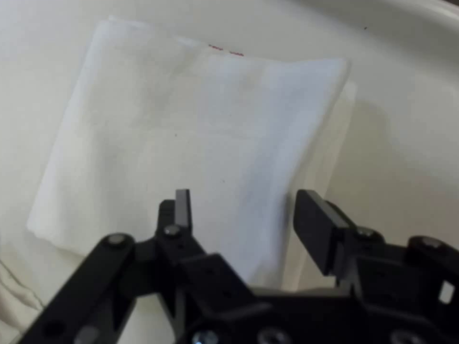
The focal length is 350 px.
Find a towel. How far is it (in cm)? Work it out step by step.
Pixel: (178, 138)
Edge pixels: (59, 129), (296, 173)
Apparent size = √((296 − 59)² + (173 − 129)²) = 241 px
Real size ≈ 14.7 cm
Distance = focal length × real size / apparent size = 350 × 14.7 / 241 = 21.3 cm
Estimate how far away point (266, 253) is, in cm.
18.8
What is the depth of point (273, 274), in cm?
18.5
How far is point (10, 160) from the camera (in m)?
0.250
